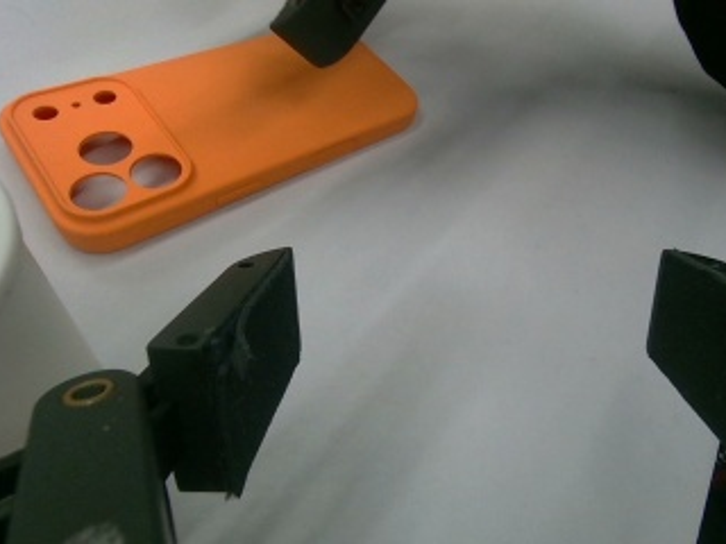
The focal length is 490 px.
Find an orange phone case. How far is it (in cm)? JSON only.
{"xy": [216, 137], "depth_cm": 19.1}
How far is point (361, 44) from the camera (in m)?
0.242
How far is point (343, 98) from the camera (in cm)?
21.8
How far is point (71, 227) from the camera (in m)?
0.159
